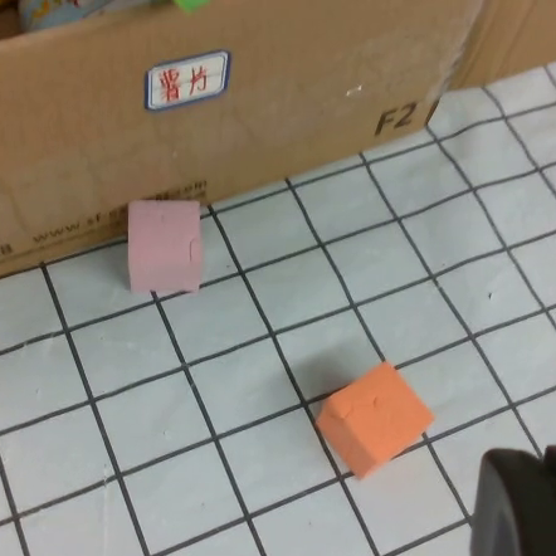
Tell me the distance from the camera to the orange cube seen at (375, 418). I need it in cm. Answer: 33.4 cm
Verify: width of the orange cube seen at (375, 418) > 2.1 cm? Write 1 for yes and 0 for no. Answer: 1
